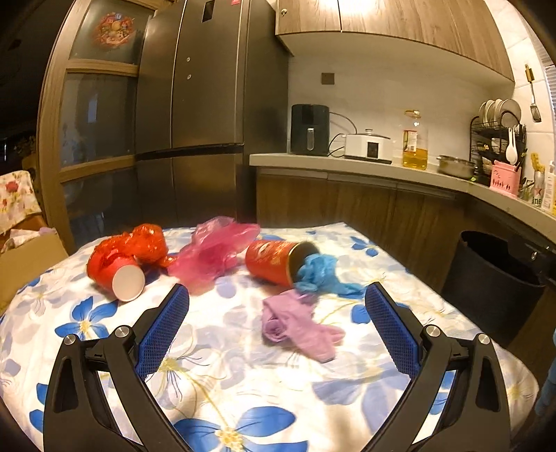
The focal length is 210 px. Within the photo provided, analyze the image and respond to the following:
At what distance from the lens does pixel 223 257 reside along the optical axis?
29.0 centimetres

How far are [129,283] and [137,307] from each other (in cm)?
3.2

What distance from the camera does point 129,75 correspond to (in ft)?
2.680

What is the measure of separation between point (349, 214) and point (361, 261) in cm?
52.6

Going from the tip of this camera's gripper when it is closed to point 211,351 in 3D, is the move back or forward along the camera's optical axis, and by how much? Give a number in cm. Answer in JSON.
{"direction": "forward", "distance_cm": 4.5}

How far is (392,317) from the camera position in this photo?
0.076 metres

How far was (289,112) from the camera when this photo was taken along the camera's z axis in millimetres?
1323

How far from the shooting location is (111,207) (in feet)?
3.293

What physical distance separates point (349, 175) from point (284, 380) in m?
0.804

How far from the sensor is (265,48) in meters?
0.832

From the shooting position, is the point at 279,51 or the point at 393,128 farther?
the point at 393,128

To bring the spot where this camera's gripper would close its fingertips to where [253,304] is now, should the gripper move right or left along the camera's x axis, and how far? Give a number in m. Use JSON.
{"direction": "left", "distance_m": 0.028}

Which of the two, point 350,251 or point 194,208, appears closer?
point 350,251

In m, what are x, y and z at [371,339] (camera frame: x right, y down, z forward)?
(0.101, 0.119, 0.191)

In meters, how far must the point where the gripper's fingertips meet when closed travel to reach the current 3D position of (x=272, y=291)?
0.146

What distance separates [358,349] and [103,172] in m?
1.349

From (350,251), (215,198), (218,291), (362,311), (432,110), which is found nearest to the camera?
(362,311)

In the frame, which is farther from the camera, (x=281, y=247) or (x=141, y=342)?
(x=281, y=247)

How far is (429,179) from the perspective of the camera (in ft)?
2.257

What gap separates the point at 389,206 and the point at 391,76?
97.3 centimetres

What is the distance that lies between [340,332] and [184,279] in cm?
19.5

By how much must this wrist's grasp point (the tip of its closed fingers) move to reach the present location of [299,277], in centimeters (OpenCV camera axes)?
(2.6, 2.0, 9.9)

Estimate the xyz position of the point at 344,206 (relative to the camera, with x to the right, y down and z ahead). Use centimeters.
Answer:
(28.4, -8.9, 86.5)

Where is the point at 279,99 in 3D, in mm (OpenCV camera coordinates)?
(18, -774, 1136)

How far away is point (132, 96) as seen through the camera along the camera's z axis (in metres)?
0.933

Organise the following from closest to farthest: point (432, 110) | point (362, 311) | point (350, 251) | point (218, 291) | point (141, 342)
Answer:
point (141, 342) → point (362, 311) → point (218, 291) → point (350, 251) → point (432, 110)

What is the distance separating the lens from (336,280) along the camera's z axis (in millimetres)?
261
